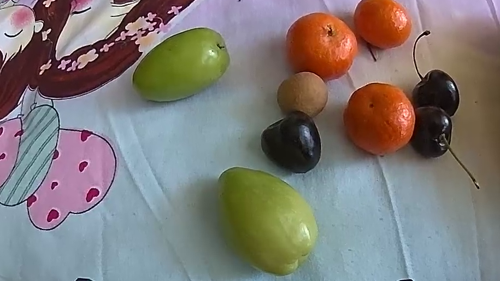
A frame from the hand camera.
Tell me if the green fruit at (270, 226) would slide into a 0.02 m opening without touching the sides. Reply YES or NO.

NO

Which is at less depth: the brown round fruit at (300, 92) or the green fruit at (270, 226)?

green fruit

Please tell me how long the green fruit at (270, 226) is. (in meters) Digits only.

0.050

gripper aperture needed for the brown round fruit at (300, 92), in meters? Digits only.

0.026

